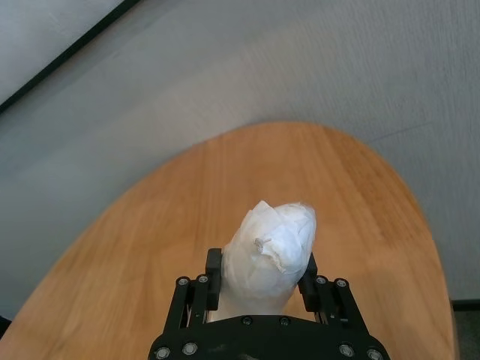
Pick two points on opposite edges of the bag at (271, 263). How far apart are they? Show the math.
Physical span ≈ 4.1 cm
Edge pixels: (223, 256), (306, 269)
Span in the image = sqrt((306 - 223)^2 + (269 - 256)^2) = 84 px
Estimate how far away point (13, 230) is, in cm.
102.0
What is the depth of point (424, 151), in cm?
49.5
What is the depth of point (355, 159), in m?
0.316
